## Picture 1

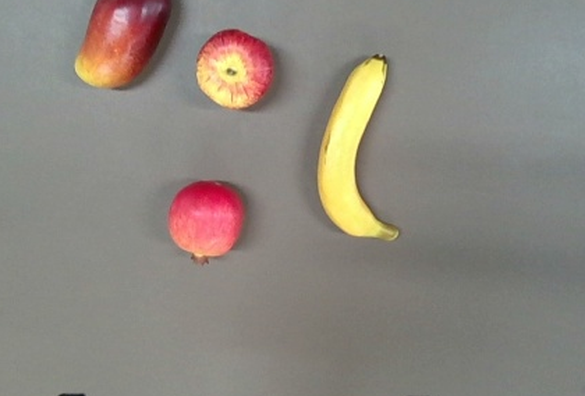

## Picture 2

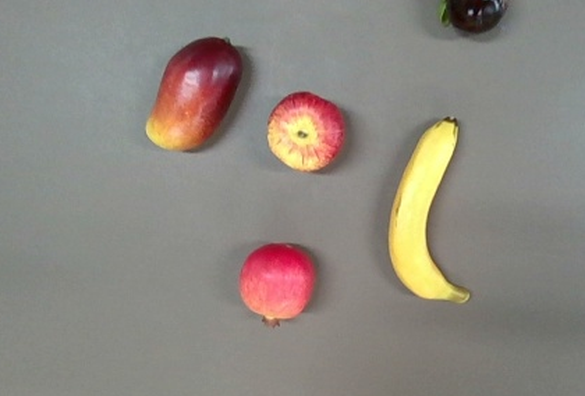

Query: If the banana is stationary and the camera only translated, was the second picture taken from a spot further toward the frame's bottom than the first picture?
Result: no
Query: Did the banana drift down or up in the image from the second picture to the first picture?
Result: up
